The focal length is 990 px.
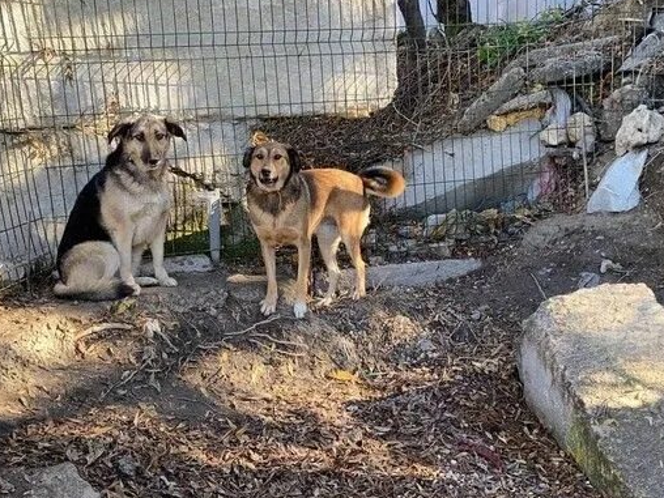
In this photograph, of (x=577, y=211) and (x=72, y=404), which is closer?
(x=72, y=404)

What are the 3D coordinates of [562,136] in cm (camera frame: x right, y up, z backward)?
(178, 87, -757)

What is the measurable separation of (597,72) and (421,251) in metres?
2.11

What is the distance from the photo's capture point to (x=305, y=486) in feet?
14.5

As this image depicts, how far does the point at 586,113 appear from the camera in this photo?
7.58 meters

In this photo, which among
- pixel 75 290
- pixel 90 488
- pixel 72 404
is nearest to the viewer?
pixel 90 488

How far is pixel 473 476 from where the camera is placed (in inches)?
178

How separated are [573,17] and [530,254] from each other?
3232mm

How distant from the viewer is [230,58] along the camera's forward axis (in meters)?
7.27

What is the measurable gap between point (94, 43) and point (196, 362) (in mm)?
2791

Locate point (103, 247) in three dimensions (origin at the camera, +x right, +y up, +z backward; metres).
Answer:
(-1.42, 0.01, -6.22)

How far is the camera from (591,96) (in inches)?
305

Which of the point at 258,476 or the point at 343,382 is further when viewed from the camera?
the point at 343,382

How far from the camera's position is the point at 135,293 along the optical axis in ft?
19.9

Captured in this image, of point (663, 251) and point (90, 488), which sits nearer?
point (90, 488)

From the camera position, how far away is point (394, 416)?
5.14 meters

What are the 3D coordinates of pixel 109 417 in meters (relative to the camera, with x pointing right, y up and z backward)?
(-1.09, -0.83, -4.90)

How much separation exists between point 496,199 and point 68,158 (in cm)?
322

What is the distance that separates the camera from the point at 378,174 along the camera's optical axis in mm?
6807

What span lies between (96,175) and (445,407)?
9.08ft

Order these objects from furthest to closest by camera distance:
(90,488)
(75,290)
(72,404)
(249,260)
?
(249,260) > (75,290) > (72,404) > (90,488)

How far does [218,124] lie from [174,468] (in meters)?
3.70

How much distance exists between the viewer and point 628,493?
4.00 metres
